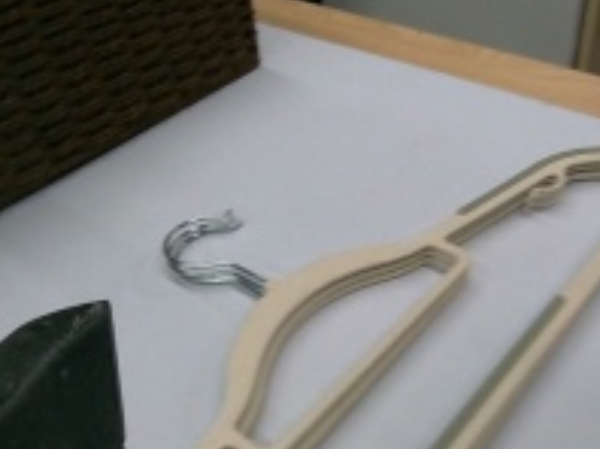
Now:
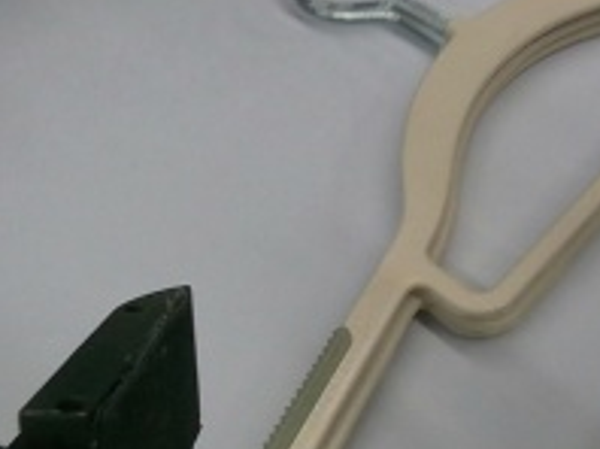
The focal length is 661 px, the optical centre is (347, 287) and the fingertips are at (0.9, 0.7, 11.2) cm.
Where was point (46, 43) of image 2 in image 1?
[3, 304]
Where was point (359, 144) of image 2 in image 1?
[204, 361]
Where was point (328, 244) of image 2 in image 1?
[175, 425]
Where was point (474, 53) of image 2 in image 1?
[280, 301]
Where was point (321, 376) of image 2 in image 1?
out of view
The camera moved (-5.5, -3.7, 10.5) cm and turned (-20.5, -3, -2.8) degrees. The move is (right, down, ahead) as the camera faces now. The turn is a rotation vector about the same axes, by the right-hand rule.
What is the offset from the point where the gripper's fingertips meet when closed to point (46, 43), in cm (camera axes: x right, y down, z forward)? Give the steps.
Same point in image 1: (3, 304)
Lens distortion: small
Without the rotation = (3, 304) rotated by (20.5, 3, 2.8) degrees = (32, 45)
Disparity in x = 32 - 46 = -14 px
Pixels from centre = 32 - 347 = -315 px
Depth = (focal length * move right - pixels from centre * move ahead) / disparity = (661 * (-5.5) - (-315) * 10.5) / (-14) = (-3635.5 - (-3307.5)) / (-14) = -328 / (-14) = 23.4 cm
Right of the camera = (x - centre x) * depth / focal length = (46 - 347) * 23.4 / 661 = -10.7 cm
Down from the camera = (y - centre y) * depth / focal length = (43 - 287) * 23.4 / 661 = -8.6 cm
Offset = (right, down, depth) - fingertips = (-10.7, -8.6, 23.4) - (0.9, 0.7, 11.2) = (-11.6, -9.3, 12.2) cm
Between the fingers? no
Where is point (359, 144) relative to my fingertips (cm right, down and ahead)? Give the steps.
Same point in image 1: (204, 361)
Lens distortion: small
Without the rotation = (204, 361) rotated by (20.5, 3, 2.8) degrees = (239, 115)
Disparity in x = 239 - 359 = -120 px
Pixels from centre = 239 - 347 = -108 px
Depth = (focal length * move right - pixels from centre * move ahead) / disparity = (661 * (-5.5) - (-108) * 10.5) / (-120) = (-3635.5 - (-1134)) / (-120) = -2501.5 / (-120) = 20.8 cm
Right of the camera = (x - centre x) * depth / focal length = (359 - 347) * 20.8 / 661 = 0.4 cm
Down from the camera = (y - centre y) * depth / focal length = (144 - 287) * 20.8 / 661 = -4.5 cm
Offset = (right, down, depth) - fingertips = (0.4, -4.5, 20.8) - (0.9, 0.7, 11.2) = (-0.5, -5.2, 9.6) cm
Between the fingers? no
